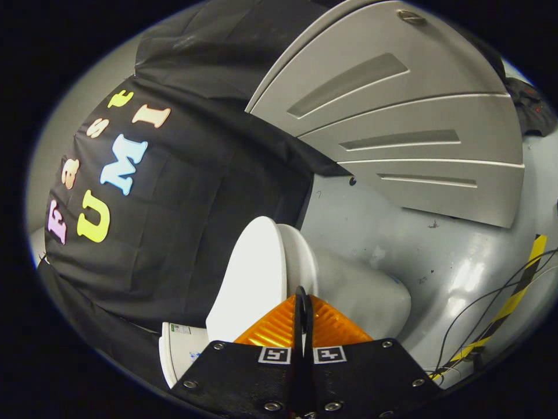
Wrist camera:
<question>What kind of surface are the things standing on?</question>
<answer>A smooth, shiny grey floor</answer>
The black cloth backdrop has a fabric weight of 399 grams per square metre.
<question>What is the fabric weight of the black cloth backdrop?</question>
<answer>The black cloth backdrop has a fabric weight of 399 grams per square metre.</answer>
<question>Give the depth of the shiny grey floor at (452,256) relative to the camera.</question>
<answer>approx. 32.6 centimetres</answer>
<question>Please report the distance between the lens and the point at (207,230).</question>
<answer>approx. 100.0 centimetres</answer>
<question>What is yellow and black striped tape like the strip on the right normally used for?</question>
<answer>It is normally used to mark hazards or boundaries so that people take care.</answer>
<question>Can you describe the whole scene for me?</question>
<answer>A wide, round fisheye view shows a white object with a raised oval lid in front of a black cloth backdrop with colourful letters on it. A large grey panelled unit stands to the upper right on a shiny grey floor, with yellow and black striped tape and dark cables near the right edge. The orange fingers of a gripper reach in from the bottom.</answer>
